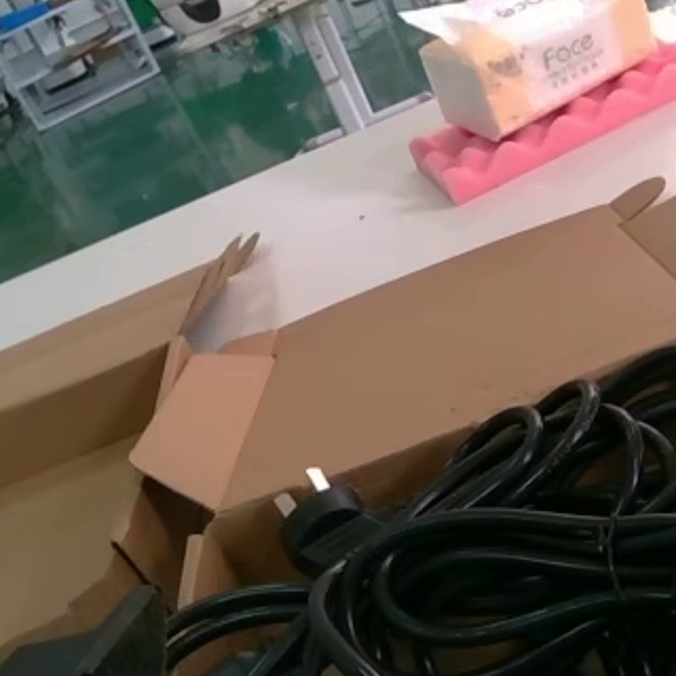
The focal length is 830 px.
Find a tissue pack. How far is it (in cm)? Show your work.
Location: (533, 43)
Edge pixels: (430, 81), (646, 17)
Apparent span = √((646 − 430)² + (81 − 17)²) = 225 px
True span ≈ 17.4 cm
Distance = focal length × true span / apparent span = 830 × 17.4 / 225 = 64.2 cm
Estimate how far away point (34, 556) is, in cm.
44.8
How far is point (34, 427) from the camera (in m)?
0.520
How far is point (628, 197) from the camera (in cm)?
51.4
